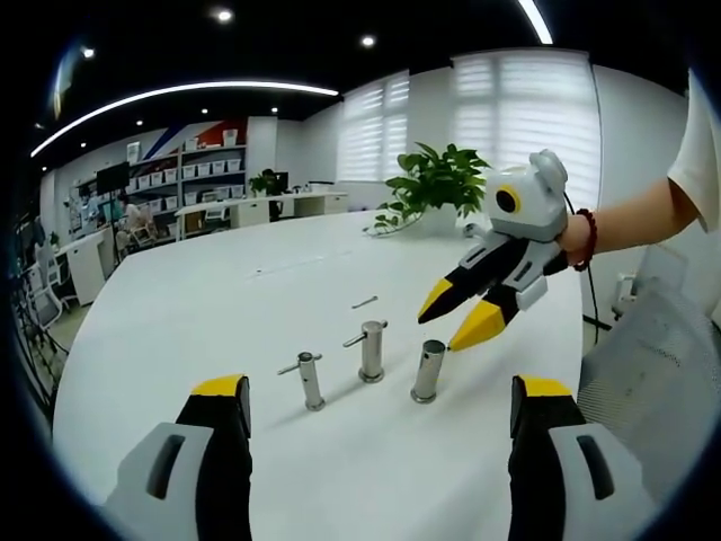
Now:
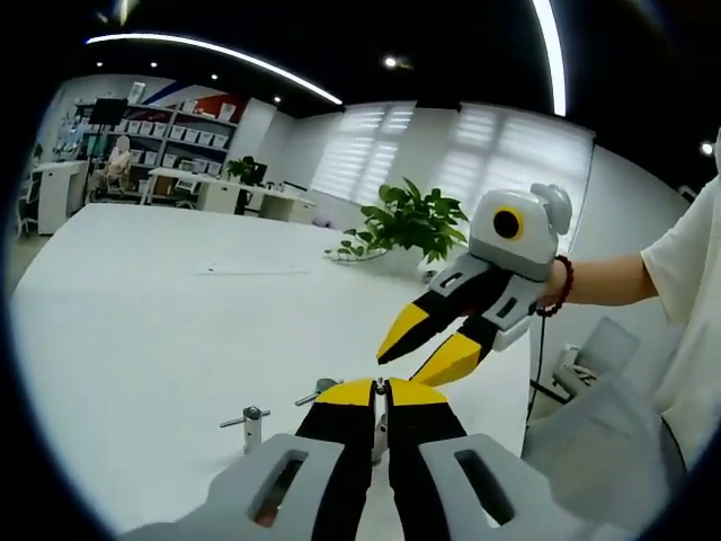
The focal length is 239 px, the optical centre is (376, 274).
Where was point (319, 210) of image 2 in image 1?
[351, 198]
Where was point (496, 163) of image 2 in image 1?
[506, 107]
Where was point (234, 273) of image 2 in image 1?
[281, 268]
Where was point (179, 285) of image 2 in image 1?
[233, 291]
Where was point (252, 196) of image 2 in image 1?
[283, 204]
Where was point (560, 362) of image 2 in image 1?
[618, 294]
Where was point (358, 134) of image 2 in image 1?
[365, 117]
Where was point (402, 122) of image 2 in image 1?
[402, 93]
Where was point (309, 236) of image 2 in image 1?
[345, 221]
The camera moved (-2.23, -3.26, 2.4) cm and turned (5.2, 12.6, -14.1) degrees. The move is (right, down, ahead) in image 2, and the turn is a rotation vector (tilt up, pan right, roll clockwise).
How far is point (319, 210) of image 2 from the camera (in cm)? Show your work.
In image 1: (351, 198)
Lens distortion: small
Corrected for the turn = (351, 198) rotated by (-5.2, -12.6, 14.1) degrees = (315, 208)
Shift in x = 315 − 319 = -4 px, too small to triangulate
Depth by eye ≈ 386.0 cm
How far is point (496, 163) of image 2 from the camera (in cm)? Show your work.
In image 1: (506, 107)
Lens distortion: too large to triangulate
Depth by eye ≈ 215.2 cm
